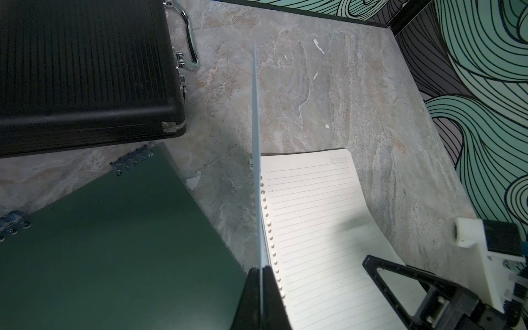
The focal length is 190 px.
In the pointing direction, the distance still to close between the jaws and the blue cover @ (256,114) is 21.6cm.
For the TCP to aim directly at the blue cover @ (256,114), the required in-plane correction is 0.7cm to the left and 2.9cm up.
